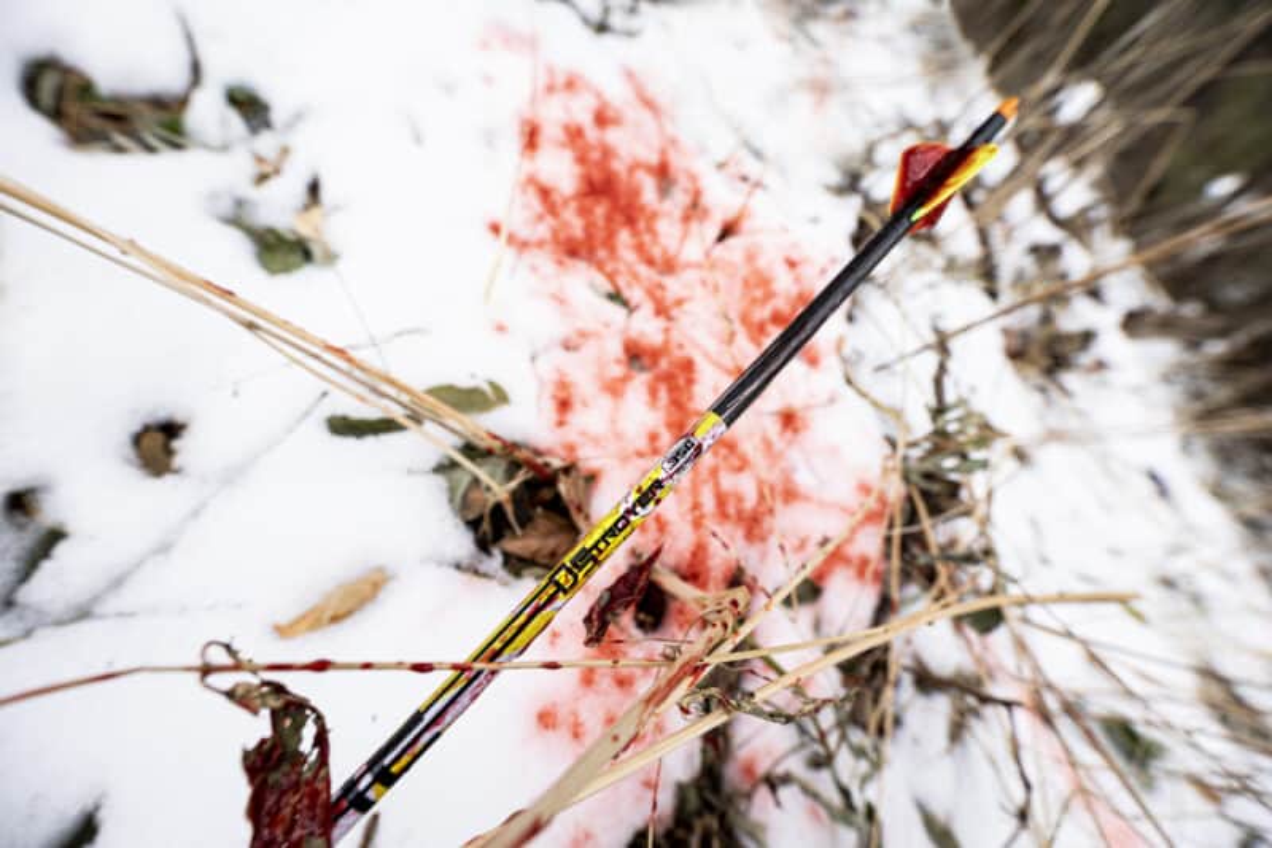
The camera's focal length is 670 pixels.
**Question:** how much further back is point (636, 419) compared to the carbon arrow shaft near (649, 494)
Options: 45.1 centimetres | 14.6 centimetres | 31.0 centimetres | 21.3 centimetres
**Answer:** 14.6 centimetres

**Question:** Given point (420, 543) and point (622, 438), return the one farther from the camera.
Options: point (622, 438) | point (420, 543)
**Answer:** point (622, 438)

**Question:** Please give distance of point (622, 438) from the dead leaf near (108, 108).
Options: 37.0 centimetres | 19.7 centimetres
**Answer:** 37.0 centimetres

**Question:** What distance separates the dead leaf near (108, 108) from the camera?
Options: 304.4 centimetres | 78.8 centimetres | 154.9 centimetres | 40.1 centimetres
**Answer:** 40.1 centimetres

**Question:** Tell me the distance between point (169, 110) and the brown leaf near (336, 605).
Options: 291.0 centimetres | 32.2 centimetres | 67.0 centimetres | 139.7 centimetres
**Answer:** 32.2 centimetres

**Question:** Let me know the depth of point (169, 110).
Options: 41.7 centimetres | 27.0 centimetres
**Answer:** 41.7 centimetres

